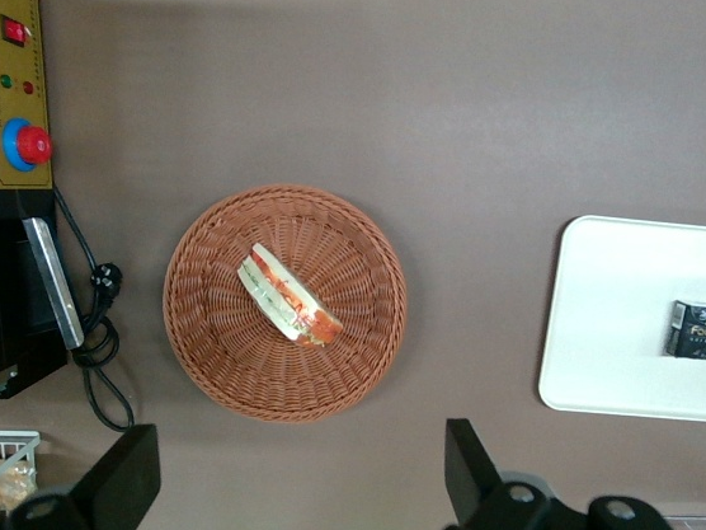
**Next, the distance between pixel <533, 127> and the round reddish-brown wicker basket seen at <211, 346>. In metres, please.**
Measured point to point, pixel <533, 127> and the round reddish-brown wicker basket seen at <211, 346> are 0.493 m apart.

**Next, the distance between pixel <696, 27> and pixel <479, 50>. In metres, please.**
Measured point to point, pixel <696, 27> and pixel <479, 50> are 0.267 m apart.

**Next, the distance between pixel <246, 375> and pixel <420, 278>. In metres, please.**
Measured point to point, pixel <246, 375> and pixel <420, 278> are 0.258 m apart.

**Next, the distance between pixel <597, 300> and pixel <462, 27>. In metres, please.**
Measured point to point, pixel <597, 300> and pixel <462, 27> are 0.389 m apart.

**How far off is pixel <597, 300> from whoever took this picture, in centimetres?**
From where the picture was taken, pixel <597, 300> is about 63.9 cm away.

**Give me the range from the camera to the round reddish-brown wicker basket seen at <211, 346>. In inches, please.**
The distance between the lens and the round reddish-brown wicker basket seen at <211, 346> is 25.0 in.

